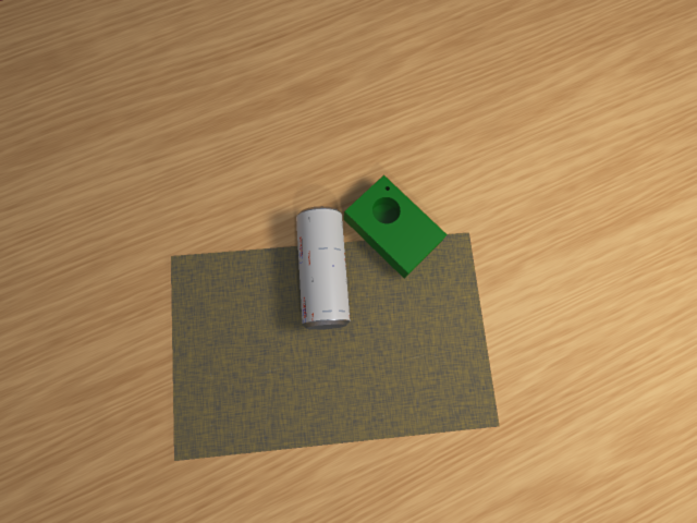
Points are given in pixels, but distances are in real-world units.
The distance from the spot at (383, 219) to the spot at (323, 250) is 10.1 centimetres.
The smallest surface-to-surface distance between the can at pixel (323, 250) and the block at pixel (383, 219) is 0.4 centimetres.
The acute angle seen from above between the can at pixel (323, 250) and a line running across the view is 86°.
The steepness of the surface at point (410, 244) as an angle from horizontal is 0°.
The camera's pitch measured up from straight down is 14°.
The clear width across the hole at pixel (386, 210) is 3.3 centimetres.
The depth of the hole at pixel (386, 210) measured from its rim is 2.5 centimetres.
